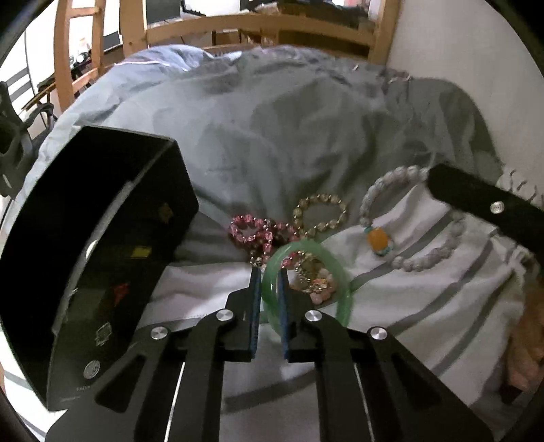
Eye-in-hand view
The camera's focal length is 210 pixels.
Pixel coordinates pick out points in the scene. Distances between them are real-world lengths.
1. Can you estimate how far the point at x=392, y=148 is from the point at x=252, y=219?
roughly 152 millimetres
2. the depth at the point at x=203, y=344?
roughly 62 millimetres
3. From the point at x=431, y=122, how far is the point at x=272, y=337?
roughly 558 millimetres
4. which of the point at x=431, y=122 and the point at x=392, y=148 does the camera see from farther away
the point at x=431, y=122
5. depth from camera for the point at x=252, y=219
roughly 172 millimetres
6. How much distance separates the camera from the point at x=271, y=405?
roughly 80 millimetres
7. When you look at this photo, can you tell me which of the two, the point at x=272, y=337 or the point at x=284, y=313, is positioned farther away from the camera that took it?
the point at x=272, y=337
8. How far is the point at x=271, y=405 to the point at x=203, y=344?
roughly 60 millimetres
